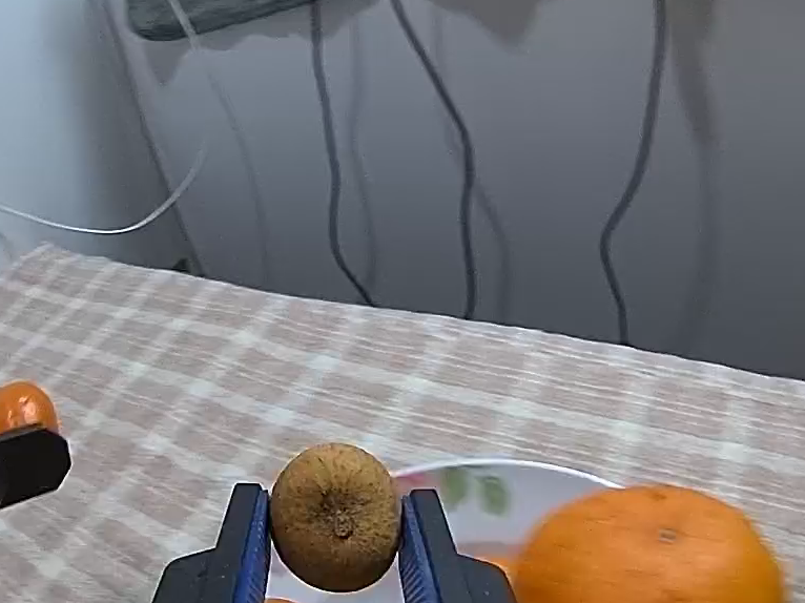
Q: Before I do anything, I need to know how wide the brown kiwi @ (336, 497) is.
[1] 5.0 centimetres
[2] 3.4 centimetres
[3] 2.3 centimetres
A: 3
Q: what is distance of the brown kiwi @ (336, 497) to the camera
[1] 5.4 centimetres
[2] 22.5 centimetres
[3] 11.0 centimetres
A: 3
